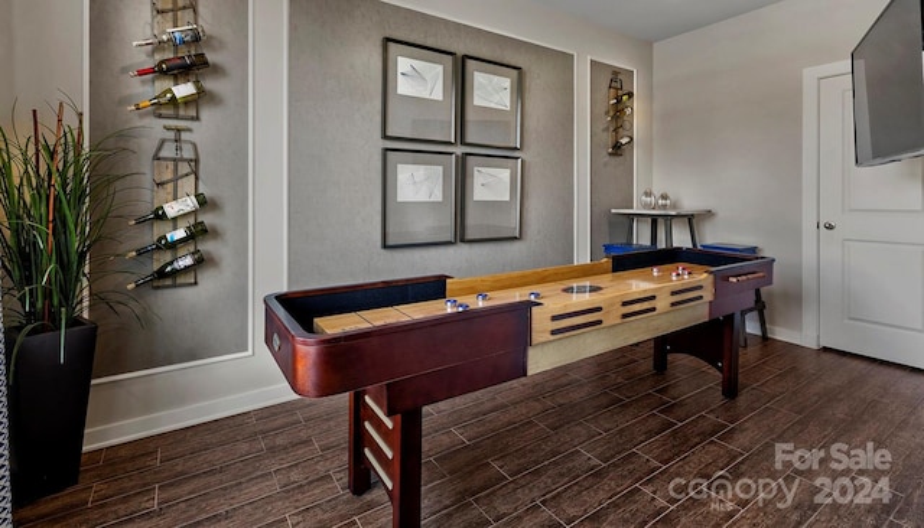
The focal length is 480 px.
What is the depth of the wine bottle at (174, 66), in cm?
240.8
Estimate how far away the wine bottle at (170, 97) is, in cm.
243.0
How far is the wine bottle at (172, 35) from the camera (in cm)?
241.0
